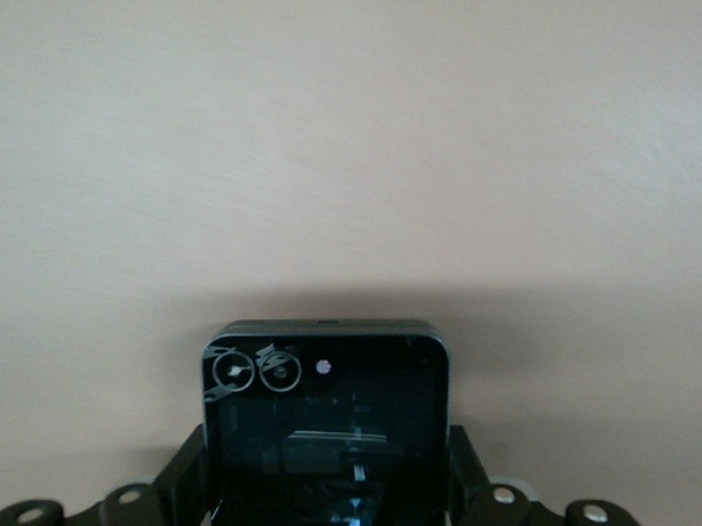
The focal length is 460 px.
The small black phone at x=326, y=435 further away than the point at x=590, y=247? True or false? Answer: false
Looking at this photo, would you say the point at x=688, y=483 is nearer to the camera than the point at x=109, y=506? True or false? Answer: false
Say how far the point at x=461, y=368 is from the small black phone at x=326, y=435. (in inches) Answer: 2.2
Measure how far the point at x=590, y=247 and the point at x=129, y=230 are from each other. (in inches) Answer: 6.1
What's the camera's distance to the point at x=527, y=430 (inches)? Answer: 6.3
What's the camera's distance to the point at x=461, y=368 (inches)? Answer: 6.2
Give me the range from the camera to the point at x=129, y=230. (in inches) Answer: 5.8
